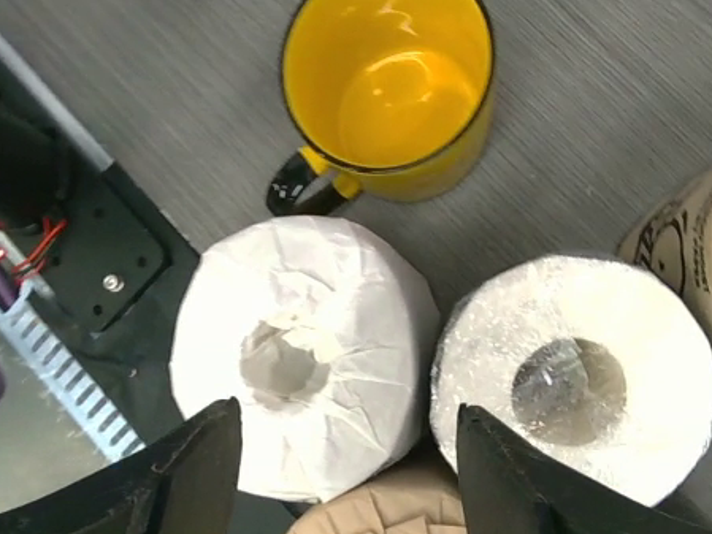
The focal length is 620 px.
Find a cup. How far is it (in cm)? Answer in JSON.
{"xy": [387, 59], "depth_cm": 31.4}
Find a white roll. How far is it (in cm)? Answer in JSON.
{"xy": [578, 349], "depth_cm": 22.0}
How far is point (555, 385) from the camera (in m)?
0.223
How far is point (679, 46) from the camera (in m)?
0.298
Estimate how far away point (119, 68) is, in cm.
36.1
